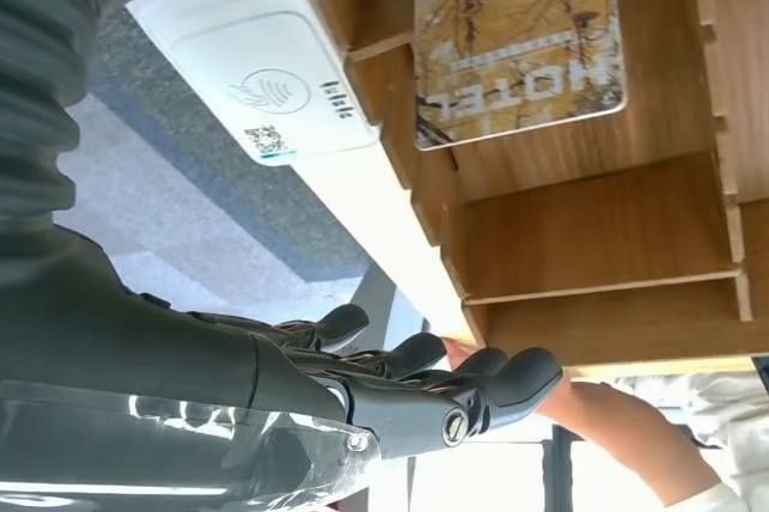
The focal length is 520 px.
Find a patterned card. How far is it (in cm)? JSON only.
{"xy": [518, 48], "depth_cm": 13.0}
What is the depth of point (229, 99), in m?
0.250
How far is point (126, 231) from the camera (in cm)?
177.4
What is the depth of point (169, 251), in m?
1.857
